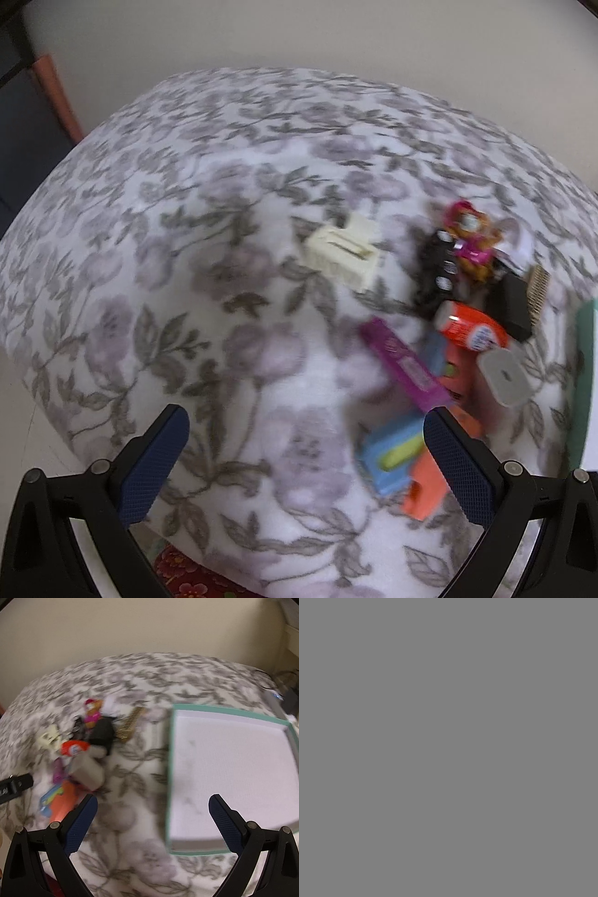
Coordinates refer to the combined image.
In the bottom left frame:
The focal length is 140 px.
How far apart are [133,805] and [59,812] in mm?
107

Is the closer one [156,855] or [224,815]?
[224,815]

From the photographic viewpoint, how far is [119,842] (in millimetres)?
157

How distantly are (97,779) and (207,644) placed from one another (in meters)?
0.569

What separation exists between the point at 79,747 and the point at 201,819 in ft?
0.677

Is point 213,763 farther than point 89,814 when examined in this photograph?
Yes

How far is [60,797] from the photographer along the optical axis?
0.529ft

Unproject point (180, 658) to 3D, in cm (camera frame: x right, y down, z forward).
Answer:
(10.3, -30.2, 40.3)

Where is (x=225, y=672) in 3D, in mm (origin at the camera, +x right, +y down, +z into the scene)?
(234, -237, 348)

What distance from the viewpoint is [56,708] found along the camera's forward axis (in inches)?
13.12

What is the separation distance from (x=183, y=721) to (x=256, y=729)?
0.160m

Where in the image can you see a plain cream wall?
(129, 628)

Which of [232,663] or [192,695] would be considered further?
[232,663]

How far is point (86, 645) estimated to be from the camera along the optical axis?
0.447m

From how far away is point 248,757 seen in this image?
0.200m

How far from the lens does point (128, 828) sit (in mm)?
168

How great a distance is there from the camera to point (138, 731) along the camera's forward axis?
0.830ft

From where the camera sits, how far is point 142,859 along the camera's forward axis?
14.2cm
